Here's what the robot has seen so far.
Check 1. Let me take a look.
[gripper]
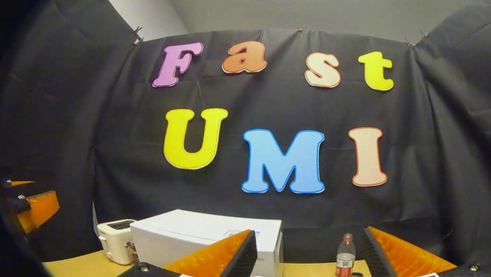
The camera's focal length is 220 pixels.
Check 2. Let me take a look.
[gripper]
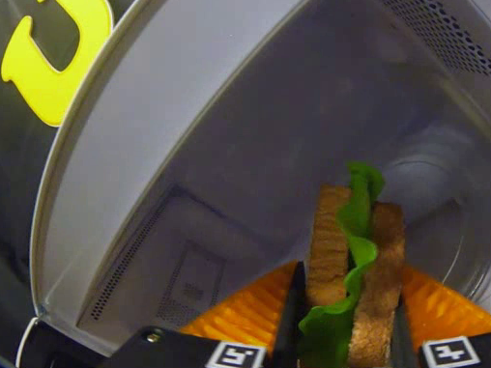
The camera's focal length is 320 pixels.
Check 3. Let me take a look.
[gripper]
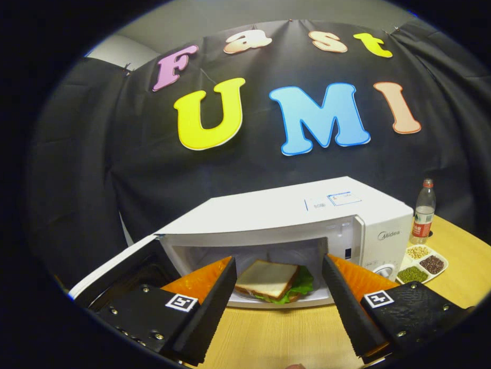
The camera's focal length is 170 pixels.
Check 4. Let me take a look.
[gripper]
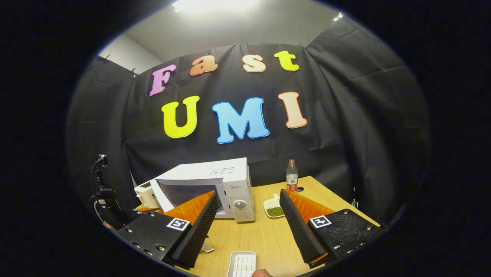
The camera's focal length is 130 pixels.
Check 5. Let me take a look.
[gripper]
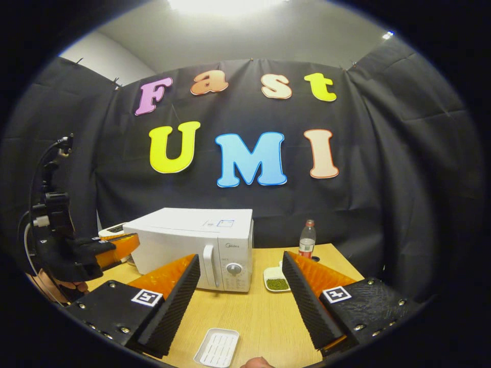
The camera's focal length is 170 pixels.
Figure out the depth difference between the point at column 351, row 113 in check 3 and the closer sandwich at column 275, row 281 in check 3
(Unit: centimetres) About 22.0 centimeters
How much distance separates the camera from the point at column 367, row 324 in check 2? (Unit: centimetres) About 9.8 centimeters
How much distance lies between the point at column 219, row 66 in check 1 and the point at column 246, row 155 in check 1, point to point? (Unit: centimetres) About 57.0 centimeters
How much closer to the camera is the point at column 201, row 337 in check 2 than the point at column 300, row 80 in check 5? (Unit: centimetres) 74.6 centimeters
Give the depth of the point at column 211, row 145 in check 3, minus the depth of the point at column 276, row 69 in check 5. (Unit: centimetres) -20.8 centimeters
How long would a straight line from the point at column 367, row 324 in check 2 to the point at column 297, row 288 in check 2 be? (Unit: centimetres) About 3.3 centimeters
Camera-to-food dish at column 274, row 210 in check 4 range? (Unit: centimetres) About 45.1 centimeters
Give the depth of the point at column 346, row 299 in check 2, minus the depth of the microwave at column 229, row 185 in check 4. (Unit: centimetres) -26.5 centimeters
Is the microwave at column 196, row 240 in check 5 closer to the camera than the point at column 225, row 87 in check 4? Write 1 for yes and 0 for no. 1
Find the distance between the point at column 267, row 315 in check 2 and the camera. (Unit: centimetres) About 10.0 centimeters
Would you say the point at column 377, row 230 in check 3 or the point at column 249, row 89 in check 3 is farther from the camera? The point at column 249, row 89 in check 3
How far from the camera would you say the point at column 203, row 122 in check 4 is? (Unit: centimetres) About 80.1 centimeters
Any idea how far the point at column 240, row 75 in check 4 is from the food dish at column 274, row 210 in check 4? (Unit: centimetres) About 97.8 centimeters
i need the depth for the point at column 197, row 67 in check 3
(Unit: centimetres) About 63.7 centimeters
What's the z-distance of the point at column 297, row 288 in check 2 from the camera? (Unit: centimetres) About 12.0 centimeters
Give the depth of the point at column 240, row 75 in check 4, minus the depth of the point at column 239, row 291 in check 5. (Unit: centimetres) 42.3 centimeters
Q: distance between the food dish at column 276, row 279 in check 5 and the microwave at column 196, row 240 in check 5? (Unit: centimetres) About 31.7 centimeters
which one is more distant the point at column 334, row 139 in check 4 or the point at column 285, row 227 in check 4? The point at column 334, row 139 in check 4
